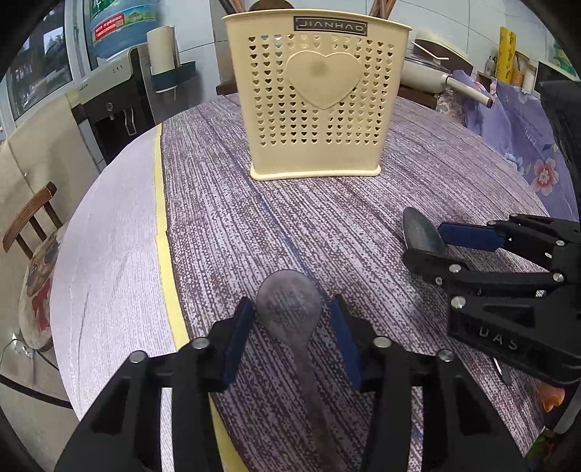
Along the camera's viewing axis, the surface at (357, 216) is 6.8 inches out.
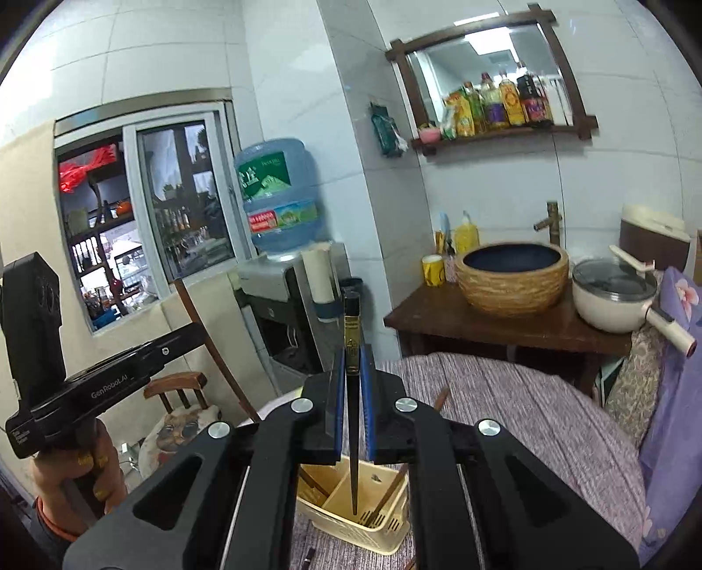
Along the camera's viewing axis, the surface at (361, 258) is 37.5 inches out.
